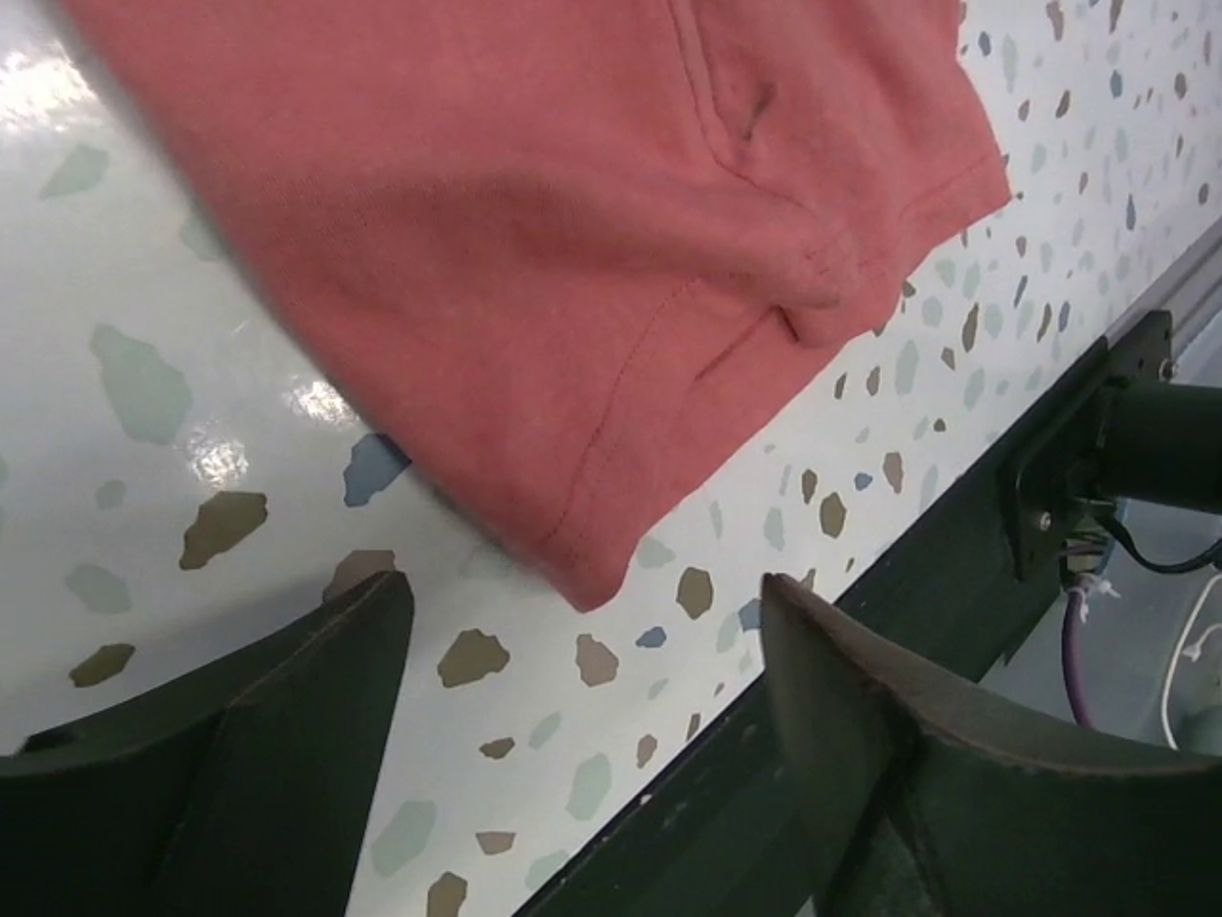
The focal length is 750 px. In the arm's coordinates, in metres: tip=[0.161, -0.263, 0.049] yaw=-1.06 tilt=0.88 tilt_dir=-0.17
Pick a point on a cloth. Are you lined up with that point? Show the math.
Cloth: pixel (569, 237)
Where the gripper would land if lowered vertically: (495, 543)
Offset right in the image ~ 0.020 m
Offset up in the image ~ 0.070 m
Image right, in the arm's axes = (cos(yaw), sin(yaw)) = (cos(-1.06), sin(-1.06)) = (0.489, -0.872)
Image up, in the arm's axes = (-sin(yaw), cos(yaw)) = (0.872, 0.489)
Move = offset right * image right + offset up * image up = 0.020 * (0.489, -0.872) + 0.070 * (0.872, 0.489) = (0.071, 0.017) m
Goal = tip + move = (0.161, -0.263) + (0.071, 0.017) = (0.232, -0.246) m
Distance to move = sqrt(0.071**2 + 0.017**2) = 0.073 m
Lined up (within 0.02 m)? 0.073 >= 0.02, so no
